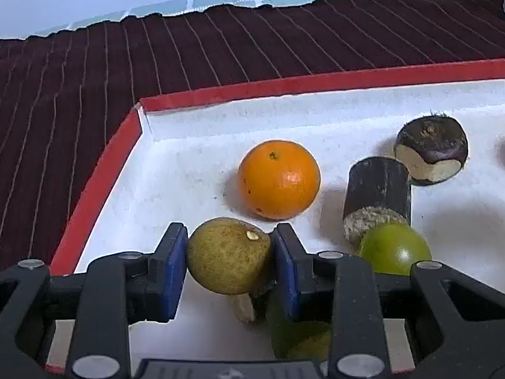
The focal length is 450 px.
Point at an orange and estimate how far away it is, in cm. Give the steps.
Pixel: (279, 177)
Opposite edges: (238, 180), (320, 180)
Size in pixels = 320 − 238 = 82 px
Physical size ≈ 4.2 cm
Distance = focal length × physical size / size in pixels = 450 × 4.2 / 82 = 23.0 cm
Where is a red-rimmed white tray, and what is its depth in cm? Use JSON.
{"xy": [493, 221], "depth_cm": 20.0}
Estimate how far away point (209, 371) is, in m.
0.06
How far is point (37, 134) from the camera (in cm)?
36.2
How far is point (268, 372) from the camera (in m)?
0.06
